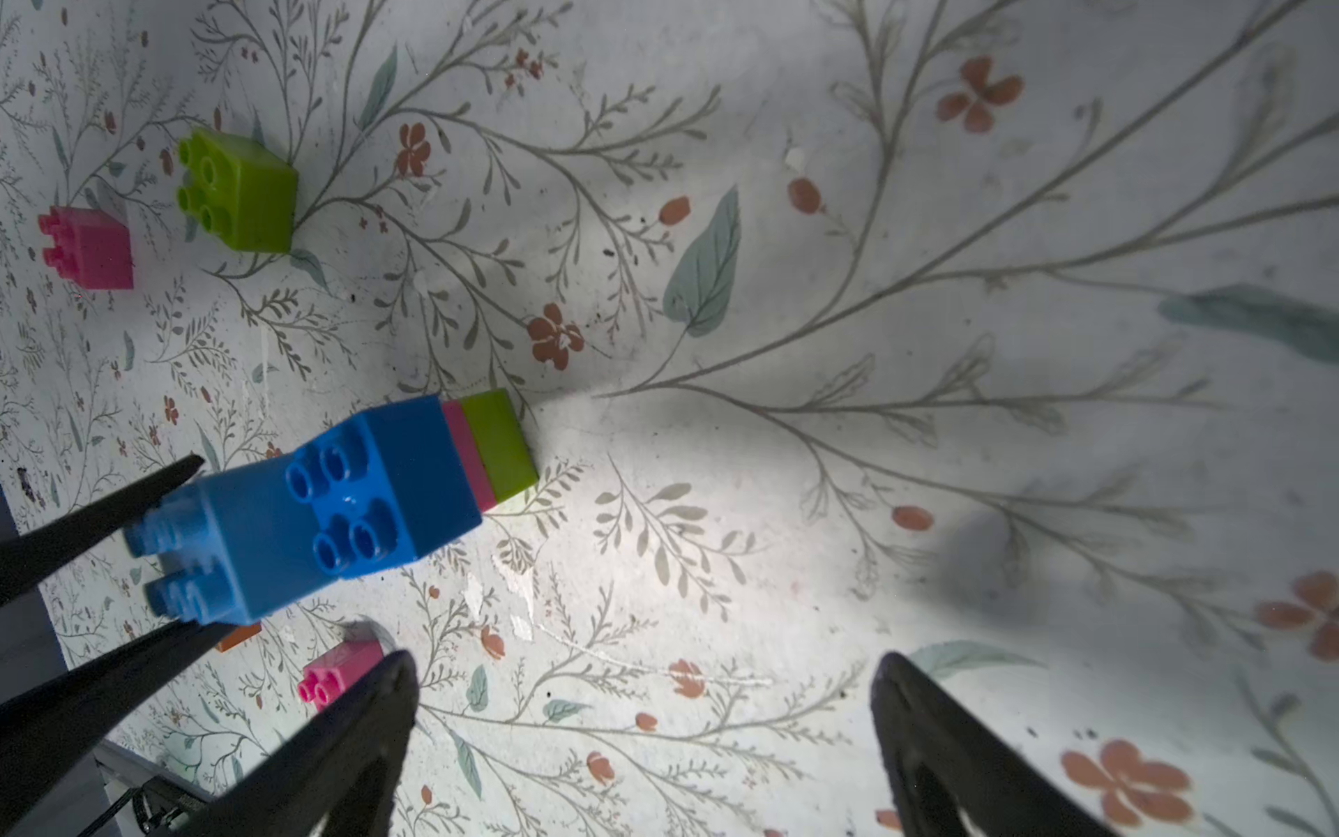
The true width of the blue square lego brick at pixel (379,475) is 35 millimeters.
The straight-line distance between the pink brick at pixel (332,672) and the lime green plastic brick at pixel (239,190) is 185 millimeters.
